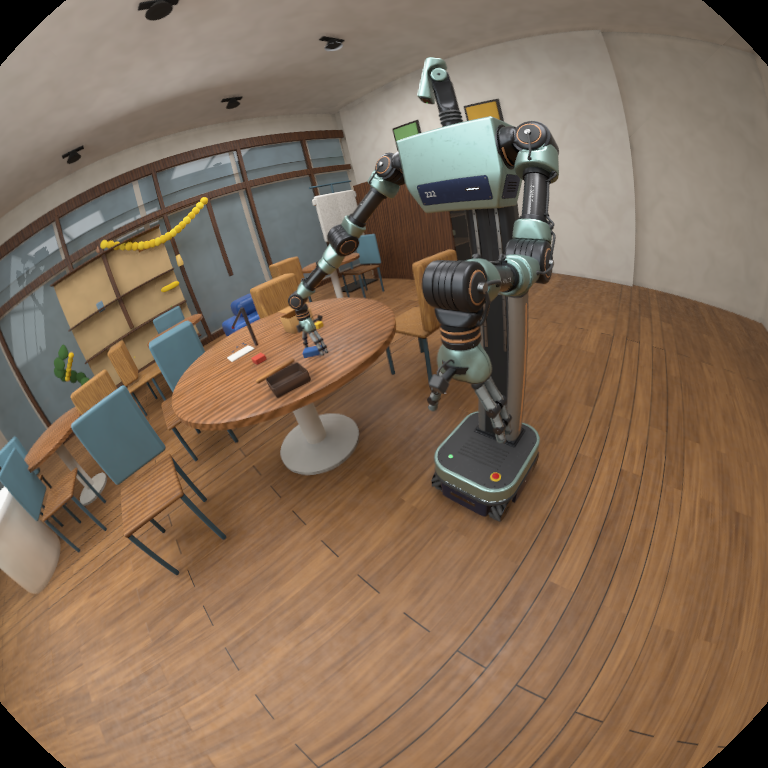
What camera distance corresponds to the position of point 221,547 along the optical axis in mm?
1360

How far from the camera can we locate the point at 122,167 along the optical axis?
8.661 feet

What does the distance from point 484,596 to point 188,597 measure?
1.489 m

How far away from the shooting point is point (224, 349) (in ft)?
5.572

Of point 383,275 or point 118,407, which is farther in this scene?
point 383,275

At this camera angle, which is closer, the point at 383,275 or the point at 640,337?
the point at 640,337

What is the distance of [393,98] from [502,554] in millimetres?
6734

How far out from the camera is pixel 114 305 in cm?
305.2

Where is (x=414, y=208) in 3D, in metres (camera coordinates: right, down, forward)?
(0.469, -2.697, 4.065)

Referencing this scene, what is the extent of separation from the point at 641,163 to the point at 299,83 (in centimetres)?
533.4

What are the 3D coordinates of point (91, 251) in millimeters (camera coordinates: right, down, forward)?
(-4517, -2046, 2725)

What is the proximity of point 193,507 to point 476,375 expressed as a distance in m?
1.525

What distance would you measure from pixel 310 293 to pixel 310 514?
1.133m

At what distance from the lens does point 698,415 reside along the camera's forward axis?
126.0 centimetres

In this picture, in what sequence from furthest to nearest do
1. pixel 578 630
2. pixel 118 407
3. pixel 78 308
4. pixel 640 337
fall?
pixel 78 308 > pixel 640 337 > pixel 118 407 > pixel 578 630

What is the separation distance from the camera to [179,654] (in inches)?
31.06

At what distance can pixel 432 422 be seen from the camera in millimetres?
1921

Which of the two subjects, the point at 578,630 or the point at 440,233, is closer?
the point at 578,630

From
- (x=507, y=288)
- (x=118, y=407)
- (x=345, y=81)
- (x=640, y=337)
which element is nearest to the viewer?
(x=507, y=288)

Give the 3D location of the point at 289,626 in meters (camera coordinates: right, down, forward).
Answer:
(-0.414, 1.061, 0.969)

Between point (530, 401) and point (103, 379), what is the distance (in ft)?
10.877

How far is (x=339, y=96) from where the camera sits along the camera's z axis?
13.075ft

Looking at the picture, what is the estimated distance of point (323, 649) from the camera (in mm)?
872
